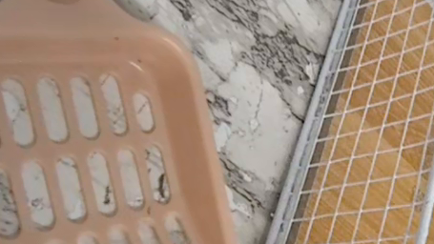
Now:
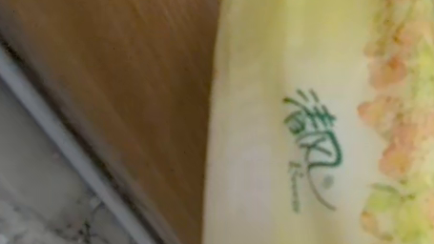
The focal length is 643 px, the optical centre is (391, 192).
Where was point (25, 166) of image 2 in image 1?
out of view
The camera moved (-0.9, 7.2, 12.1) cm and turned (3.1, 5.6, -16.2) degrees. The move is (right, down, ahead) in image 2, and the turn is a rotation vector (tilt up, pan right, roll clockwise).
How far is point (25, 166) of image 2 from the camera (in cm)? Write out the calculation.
Match in image 1: out of view, so can't triangulate
Depth by eye ~ 14.0 cm
